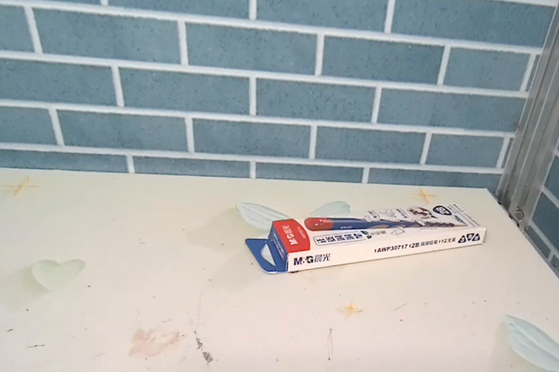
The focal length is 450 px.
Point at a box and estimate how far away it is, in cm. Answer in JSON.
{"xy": [315, 243], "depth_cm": 35.3}
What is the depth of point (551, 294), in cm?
36.3
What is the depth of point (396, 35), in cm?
42.0
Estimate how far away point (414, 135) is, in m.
0.47
